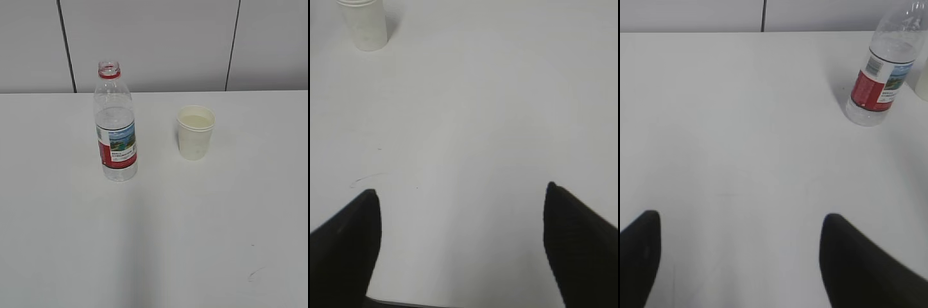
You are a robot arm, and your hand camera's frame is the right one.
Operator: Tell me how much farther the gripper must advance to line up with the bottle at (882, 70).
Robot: Around 330 mm forward.
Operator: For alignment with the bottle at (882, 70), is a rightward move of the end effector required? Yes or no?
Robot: yes
